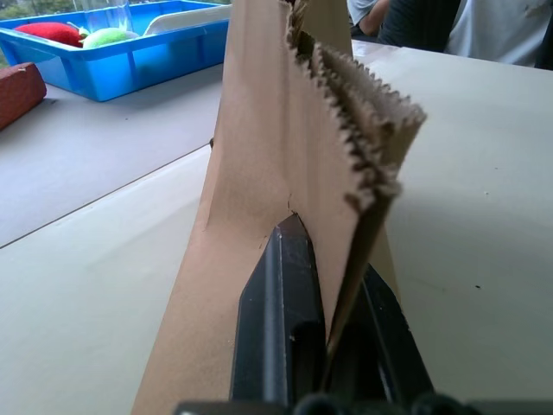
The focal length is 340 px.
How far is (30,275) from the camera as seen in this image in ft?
0.589

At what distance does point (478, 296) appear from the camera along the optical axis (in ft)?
0.559

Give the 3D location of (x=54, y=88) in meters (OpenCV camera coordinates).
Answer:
(-0.263, -0.145, 0.401)

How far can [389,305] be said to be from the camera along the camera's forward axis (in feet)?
0.225

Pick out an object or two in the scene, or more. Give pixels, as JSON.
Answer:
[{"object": "paper bag", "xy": [294, 164]}]

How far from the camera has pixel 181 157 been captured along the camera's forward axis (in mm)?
281

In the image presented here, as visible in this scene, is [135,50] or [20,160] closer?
[20,160]

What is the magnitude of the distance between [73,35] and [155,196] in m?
0.336

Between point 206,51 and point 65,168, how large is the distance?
271 mm

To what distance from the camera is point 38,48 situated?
1.176ft

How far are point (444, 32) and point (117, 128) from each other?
2.852 ft

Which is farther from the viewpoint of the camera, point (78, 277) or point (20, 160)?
point (20, 160)

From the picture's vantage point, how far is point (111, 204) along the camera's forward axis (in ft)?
0.747

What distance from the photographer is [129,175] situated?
25.7cm

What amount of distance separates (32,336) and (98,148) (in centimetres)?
18.4

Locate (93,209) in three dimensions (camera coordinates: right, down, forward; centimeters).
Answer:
(-12.0, 0.0, 22.3)

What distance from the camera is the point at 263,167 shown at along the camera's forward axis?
123 mm

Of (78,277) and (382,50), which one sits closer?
(78,277)
